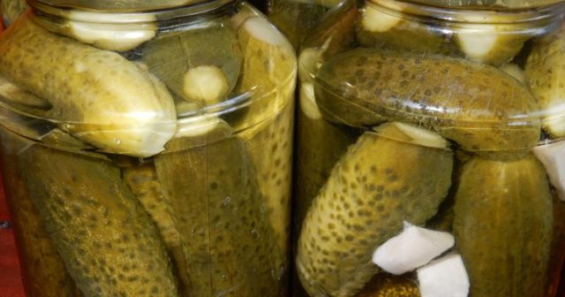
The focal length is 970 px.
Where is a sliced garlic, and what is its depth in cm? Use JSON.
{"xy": [112, 34], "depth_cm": 35.5}
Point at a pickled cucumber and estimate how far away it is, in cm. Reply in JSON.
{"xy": [431, 98], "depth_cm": 35.5}
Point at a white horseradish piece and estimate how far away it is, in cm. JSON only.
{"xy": [411, 249], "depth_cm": 37.7}
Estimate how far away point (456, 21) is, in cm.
36.2
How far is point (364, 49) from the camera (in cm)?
37.9
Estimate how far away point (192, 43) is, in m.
0.364
